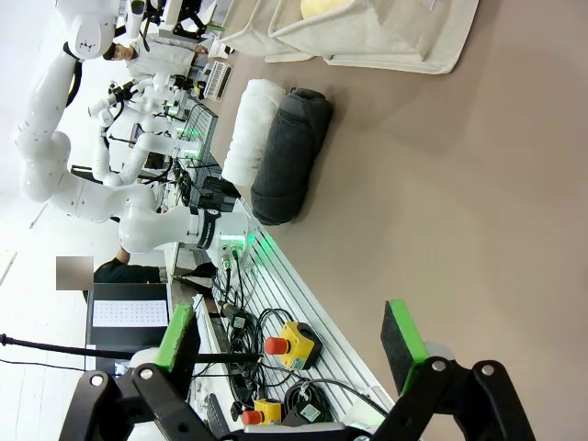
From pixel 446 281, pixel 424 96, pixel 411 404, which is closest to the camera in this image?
pixel 411 404

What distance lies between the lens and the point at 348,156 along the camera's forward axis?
43.5cm

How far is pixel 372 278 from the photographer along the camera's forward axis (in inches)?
14.26

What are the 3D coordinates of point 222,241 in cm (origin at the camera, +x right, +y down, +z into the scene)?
(-22.0, 4.3, 100.7)

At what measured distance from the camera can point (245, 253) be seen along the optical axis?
3.375ft

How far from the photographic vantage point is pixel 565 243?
0.611 feet

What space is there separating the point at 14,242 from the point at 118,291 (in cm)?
324.7

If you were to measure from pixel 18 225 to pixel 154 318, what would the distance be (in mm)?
3692

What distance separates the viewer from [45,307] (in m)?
2.636

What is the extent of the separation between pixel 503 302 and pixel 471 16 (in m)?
0.281

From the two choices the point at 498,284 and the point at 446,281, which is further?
the point at 446,281

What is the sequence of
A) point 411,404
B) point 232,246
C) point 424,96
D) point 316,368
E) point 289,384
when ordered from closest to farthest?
point 411,404 → point 424,96 → point 316,368 → point 289,384 → point 232,246

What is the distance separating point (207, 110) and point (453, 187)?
2.091 m

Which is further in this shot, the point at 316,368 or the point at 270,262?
the point at 270,262

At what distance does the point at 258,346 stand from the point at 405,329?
821 millimetres

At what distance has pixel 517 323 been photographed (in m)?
0.210

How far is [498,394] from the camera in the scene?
0.272 feet

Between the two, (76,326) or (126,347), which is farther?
(76,326)

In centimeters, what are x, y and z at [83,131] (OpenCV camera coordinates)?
(-280.5, -126.1, 369.0)

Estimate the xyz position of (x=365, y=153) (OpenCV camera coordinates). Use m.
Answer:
(0.088, -0.092, 0.406)

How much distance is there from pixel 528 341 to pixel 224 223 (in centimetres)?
92.1

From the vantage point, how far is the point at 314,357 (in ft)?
2.176

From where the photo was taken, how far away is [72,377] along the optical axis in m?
2.302
